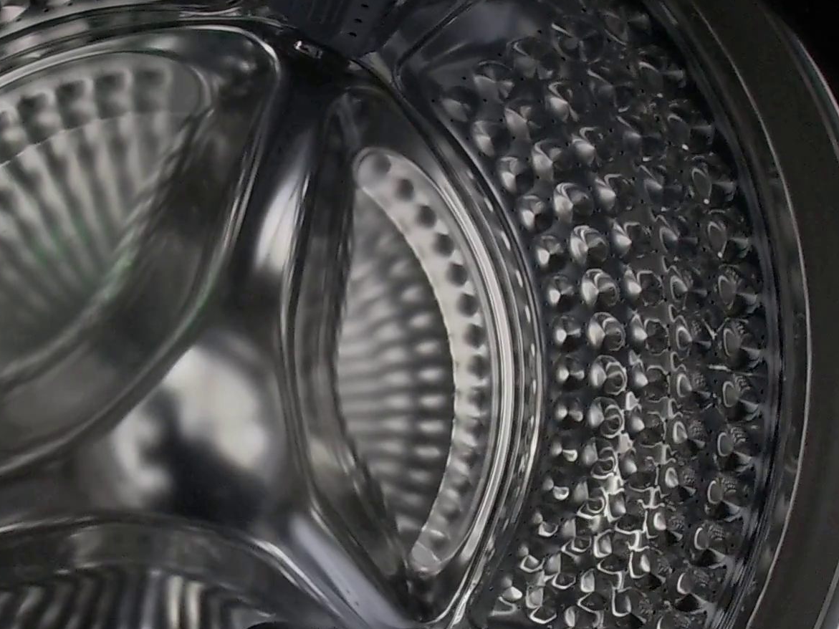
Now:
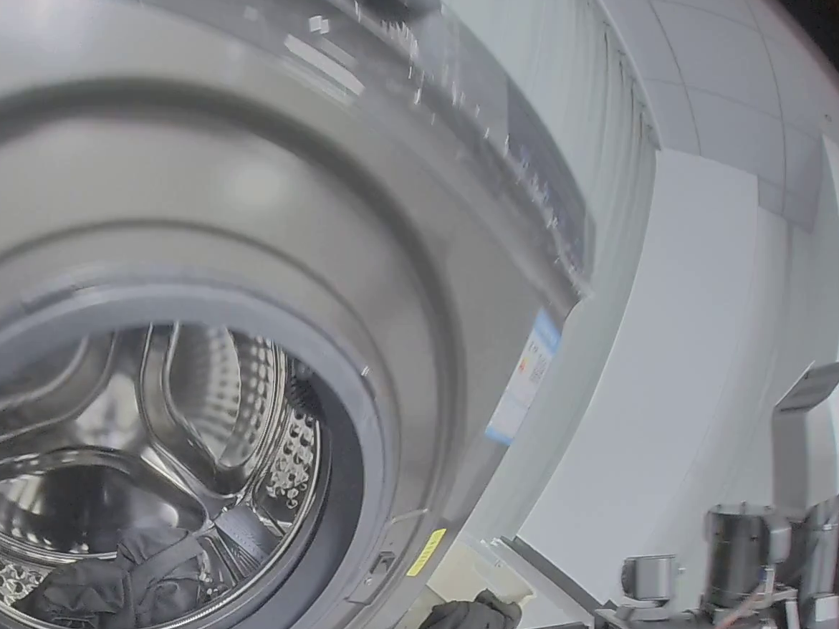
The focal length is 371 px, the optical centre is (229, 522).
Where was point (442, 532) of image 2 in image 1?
out of view
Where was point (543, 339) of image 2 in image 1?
out of view
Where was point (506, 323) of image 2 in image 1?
out of view
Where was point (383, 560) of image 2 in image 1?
out of view
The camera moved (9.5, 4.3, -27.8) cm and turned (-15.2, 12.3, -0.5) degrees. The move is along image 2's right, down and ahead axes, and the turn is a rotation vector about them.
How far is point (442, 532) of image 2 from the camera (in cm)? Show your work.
Same point in image 1: out of view, so can't triangulate
Estimated depth ≈ 32.4 cm
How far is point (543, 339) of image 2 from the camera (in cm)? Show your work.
Same point in image 1: out of view, so can't triangulate
Estimated depth ≈ 23.1 cm
